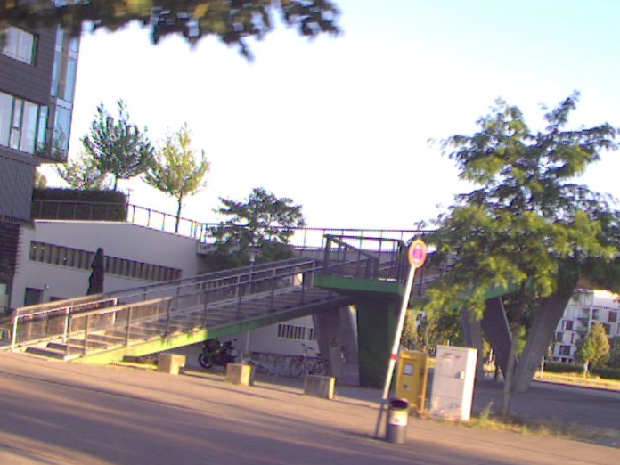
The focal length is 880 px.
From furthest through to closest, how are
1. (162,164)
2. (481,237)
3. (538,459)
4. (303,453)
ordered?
(162,164) → (481,237) → (538,459) → (303,453)

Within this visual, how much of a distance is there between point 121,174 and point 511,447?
4651 centimetres

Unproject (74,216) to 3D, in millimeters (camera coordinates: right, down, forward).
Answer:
(-13215, -758, 51129)

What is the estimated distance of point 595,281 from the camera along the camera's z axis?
1913 cm

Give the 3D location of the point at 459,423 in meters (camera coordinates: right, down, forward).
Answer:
(3.03, 3.72, 17.35)

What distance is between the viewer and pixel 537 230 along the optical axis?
58.0 feet

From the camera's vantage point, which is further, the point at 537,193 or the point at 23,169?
the point at 23,169

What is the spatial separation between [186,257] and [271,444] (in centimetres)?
4223

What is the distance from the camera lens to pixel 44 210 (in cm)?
5264

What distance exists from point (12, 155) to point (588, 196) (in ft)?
105

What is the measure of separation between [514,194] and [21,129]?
31371 millimetres

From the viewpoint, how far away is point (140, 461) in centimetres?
995

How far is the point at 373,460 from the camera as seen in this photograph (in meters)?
11.8

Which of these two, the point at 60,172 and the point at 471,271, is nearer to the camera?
the point at 471,271

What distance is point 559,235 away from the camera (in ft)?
60.2

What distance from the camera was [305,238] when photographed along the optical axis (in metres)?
50.3

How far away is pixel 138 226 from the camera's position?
50897mm

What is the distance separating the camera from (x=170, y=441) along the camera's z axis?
38.6 ft

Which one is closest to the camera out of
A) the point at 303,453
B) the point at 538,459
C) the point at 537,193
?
the point at 303,453

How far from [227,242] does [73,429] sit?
104 ft

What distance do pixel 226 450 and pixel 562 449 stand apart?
6814 millimetres

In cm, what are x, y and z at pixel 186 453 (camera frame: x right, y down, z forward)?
(-154, 267, 1089)

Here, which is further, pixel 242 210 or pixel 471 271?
pixel 242 210
